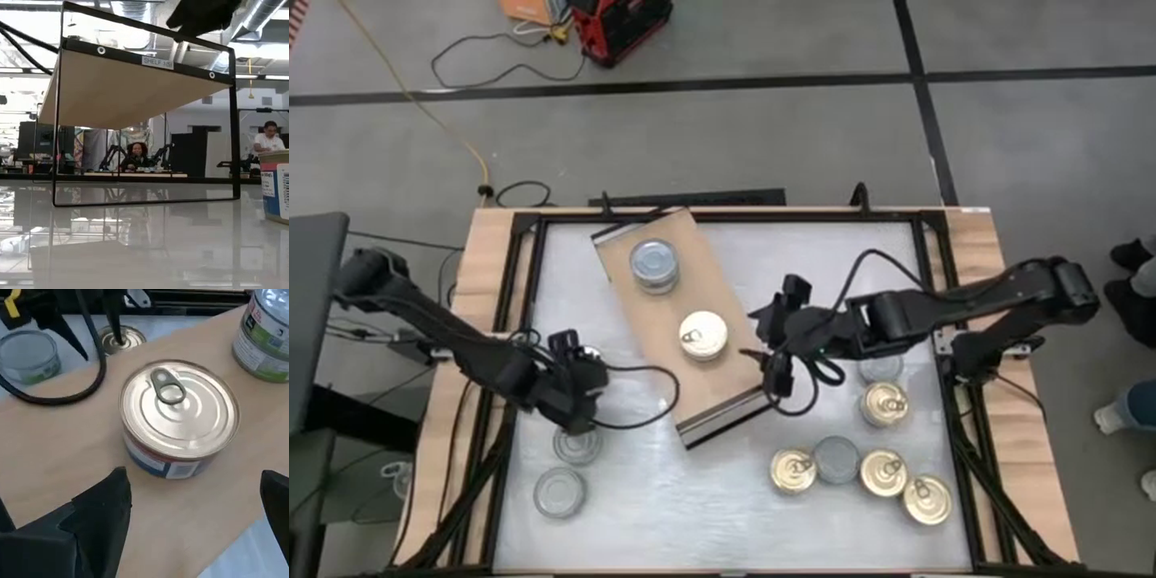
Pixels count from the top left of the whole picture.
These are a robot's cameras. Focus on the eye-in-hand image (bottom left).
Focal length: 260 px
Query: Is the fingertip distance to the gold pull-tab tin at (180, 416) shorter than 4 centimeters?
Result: nope
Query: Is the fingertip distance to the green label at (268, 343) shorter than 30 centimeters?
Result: yep
